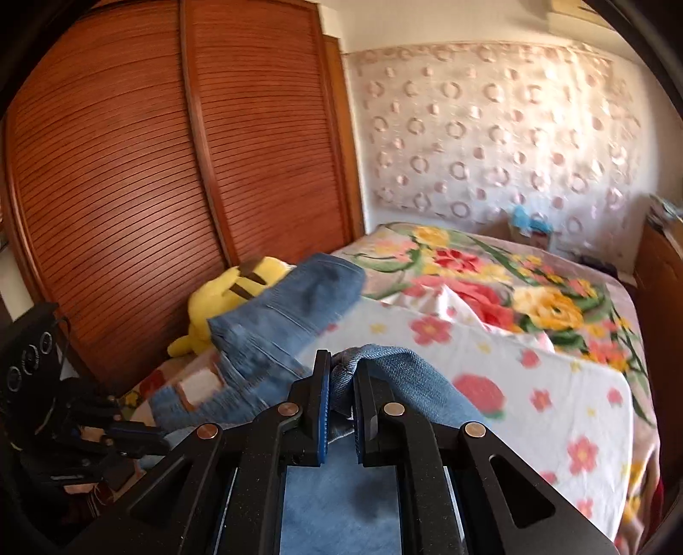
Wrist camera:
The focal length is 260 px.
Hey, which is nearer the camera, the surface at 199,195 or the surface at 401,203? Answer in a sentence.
The surface at 199,195 and the surface at 401,203 differ in depth, and the closer of them is the surface at 199,195.
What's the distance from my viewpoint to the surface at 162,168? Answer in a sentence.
The surface at 162,168 is at a depth of 62.3 cm.
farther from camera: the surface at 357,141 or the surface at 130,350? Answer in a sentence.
Of the two, the surface at 357,141 and the surface at 130,350, the farther is the surface at 357,141.
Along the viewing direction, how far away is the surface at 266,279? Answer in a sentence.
The distance between the camera and the surface at 266,279 comes out to 82.3 cm.
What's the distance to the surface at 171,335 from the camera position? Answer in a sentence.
The camera is separated from the surface at 171,335 by 78.0 cm.
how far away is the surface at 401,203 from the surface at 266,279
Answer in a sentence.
The vector from the surface at 266,279 to the surface at 401,203 has a length of 170.3 cm.
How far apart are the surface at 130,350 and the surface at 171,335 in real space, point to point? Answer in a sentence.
The distance separating the surface at 130,350 and the surface at 171,335 is roughly 15.9 cm.
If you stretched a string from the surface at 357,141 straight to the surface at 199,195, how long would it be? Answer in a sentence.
The surface at 199,195 lies at a distance from the surface at 357,141 of about 173.0 cm.
